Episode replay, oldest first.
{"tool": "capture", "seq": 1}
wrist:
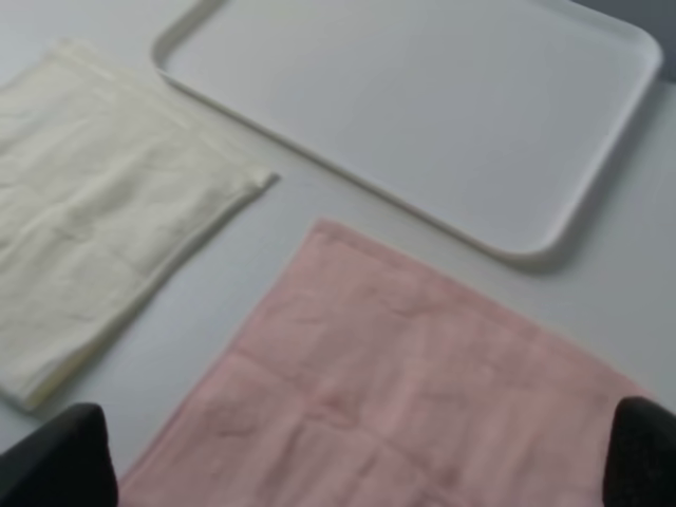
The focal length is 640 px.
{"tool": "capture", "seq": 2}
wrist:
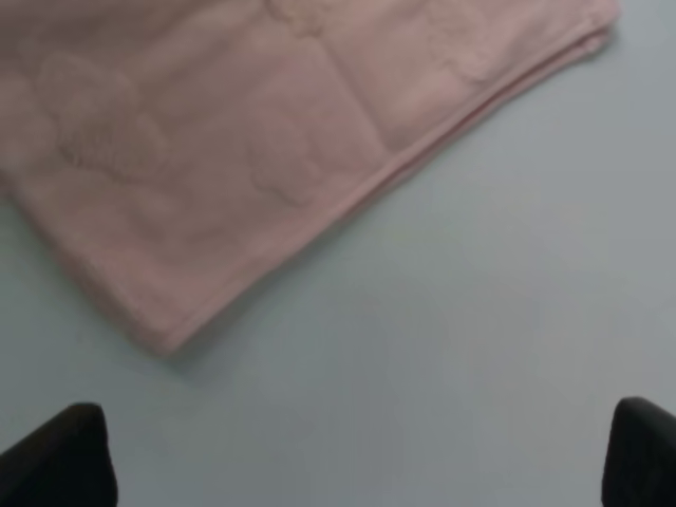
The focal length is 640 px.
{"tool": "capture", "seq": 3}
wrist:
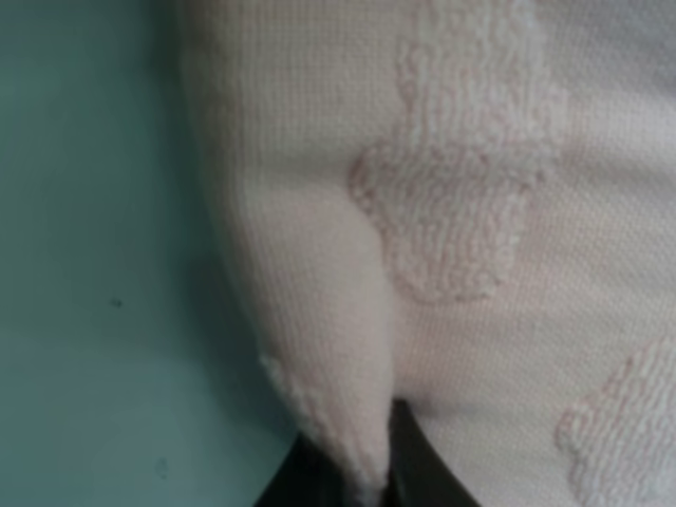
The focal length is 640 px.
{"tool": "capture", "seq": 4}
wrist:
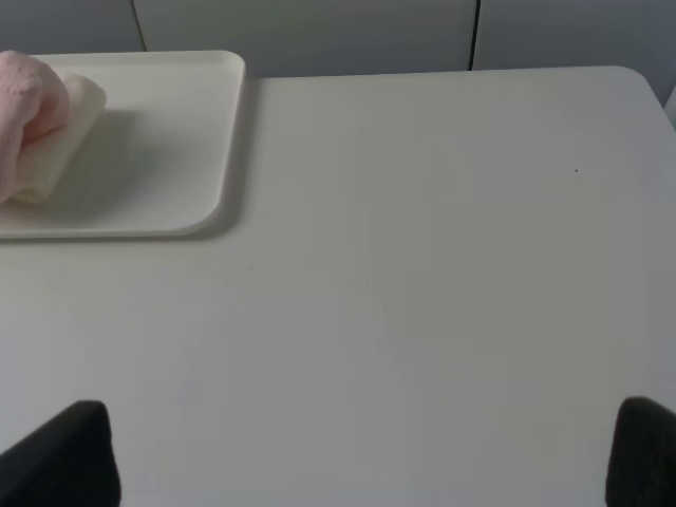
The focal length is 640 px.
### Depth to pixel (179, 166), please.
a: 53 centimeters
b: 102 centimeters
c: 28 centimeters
a: 53 centimeters

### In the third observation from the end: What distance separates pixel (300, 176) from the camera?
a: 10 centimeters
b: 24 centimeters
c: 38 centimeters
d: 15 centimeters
b: 24 centimeters

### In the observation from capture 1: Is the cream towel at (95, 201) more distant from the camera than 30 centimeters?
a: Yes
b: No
a: Yes

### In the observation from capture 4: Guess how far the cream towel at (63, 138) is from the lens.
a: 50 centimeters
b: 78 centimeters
a: 50 centimeters

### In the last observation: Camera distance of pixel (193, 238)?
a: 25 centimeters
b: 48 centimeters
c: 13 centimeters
b: 48 centimeters

